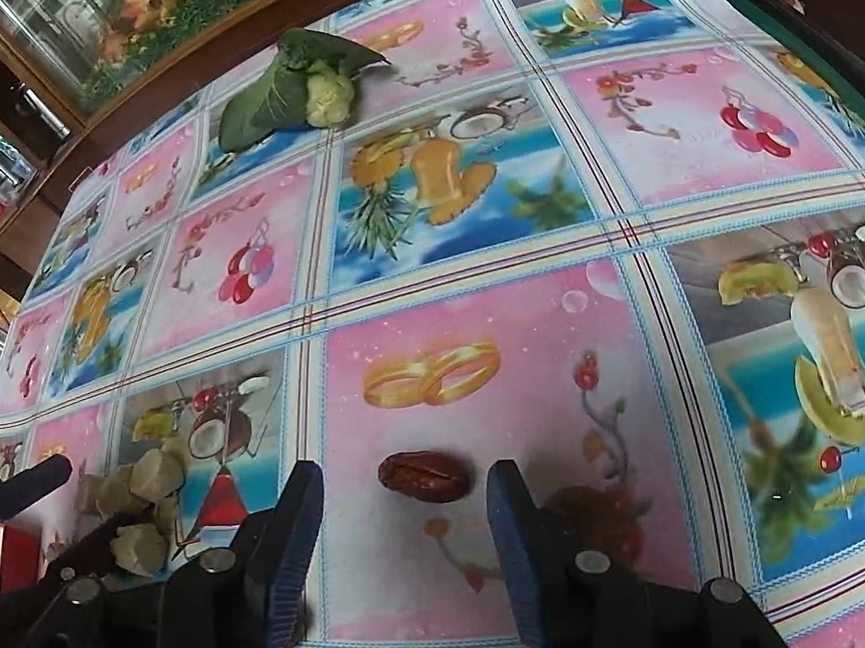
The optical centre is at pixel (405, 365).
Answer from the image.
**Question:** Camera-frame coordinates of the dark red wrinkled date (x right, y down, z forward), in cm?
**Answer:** 0.7, 3.7, 14.3

